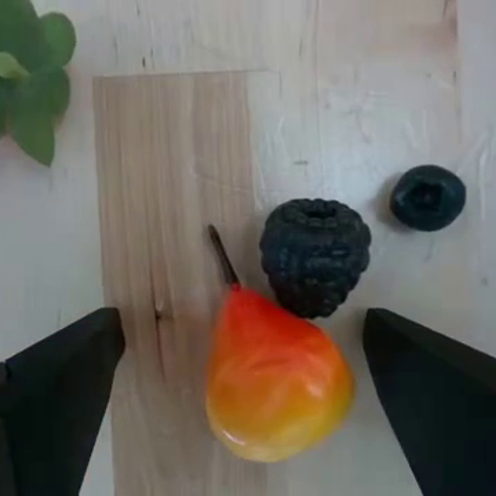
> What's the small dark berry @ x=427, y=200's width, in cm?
1.5 cm
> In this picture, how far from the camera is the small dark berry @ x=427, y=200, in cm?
9.9 cm
